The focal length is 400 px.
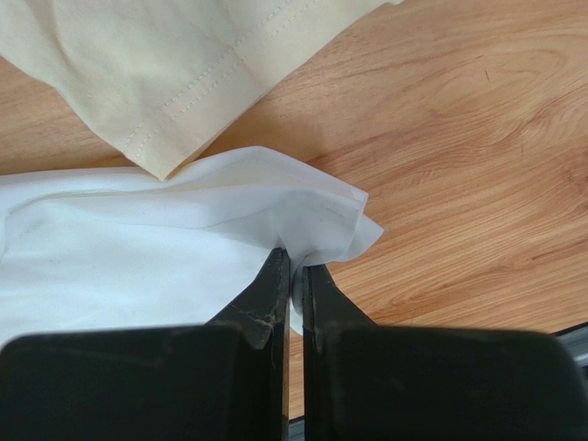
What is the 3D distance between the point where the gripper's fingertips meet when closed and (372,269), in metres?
0.052

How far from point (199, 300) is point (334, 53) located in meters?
0.113

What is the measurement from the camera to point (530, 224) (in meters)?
0.190

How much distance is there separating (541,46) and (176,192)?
14.3 cm

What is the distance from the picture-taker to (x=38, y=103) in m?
0.125

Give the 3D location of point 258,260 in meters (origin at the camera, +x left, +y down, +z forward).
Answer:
(0.014, 0.015, 0.155)

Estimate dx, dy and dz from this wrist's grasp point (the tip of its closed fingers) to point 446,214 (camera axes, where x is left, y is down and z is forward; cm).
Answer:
(-6.7, -1.9, 2.8)

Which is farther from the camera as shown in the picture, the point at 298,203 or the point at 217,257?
the point at 217,257

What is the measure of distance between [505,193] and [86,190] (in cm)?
17.3

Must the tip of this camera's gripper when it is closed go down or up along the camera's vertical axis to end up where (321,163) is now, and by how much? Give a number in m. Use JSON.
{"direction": "up", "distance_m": 0.039}

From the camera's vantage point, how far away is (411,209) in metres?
0.172

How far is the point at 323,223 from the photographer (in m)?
0.131

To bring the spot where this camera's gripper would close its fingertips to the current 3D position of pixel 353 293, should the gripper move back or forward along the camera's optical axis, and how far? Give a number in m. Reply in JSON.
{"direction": "forward", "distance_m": 0.045}

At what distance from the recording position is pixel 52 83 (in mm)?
116

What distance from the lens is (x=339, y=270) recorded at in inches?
7.25

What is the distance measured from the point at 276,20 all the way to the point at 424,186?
0.091 meters

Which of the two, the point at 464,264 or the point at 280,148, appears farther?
the point at 464,264

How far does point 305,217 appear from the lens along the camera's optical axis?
5.20 inches

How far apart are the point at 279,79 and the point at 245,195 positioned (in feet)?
0.129

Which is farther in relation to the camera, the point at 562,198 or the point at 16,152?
the point at 562,198

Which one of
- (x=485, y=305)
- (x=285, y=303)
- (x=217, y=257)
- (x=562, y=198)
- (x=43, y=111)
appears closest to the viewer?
(x=285, y=303)

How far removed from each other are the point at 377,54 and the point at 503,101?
5.7cm

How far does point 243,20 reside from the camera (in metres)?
0.118

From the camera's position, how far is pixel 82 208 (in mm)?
139

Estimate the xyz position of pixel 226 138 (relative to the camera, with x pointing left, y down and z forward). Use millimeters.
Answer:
(24, -29, 141)

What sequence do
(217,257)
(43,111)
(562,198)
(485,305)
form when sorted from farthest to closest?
1. (485,305)
2. (562,198)
3. (217,257)
4. (43,111)

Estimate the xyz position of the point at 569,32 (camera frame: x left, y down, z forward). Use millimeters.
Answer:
(-101, -69, 141)
